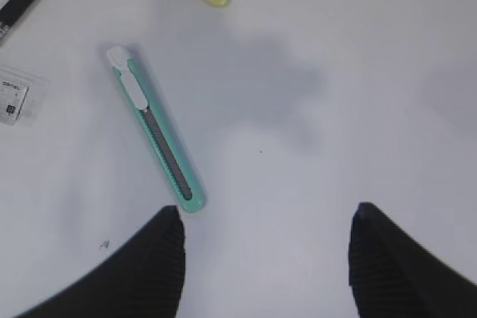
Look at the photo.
[request] Give the horizontal offset in the image from the fingertips to the teal utility knife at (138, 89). Report lengths in inches. Count right as positive.
[reply] -3.3
[request] In this picture, how far from the camera is the teal utility knife in inches?
[reply] 11.3
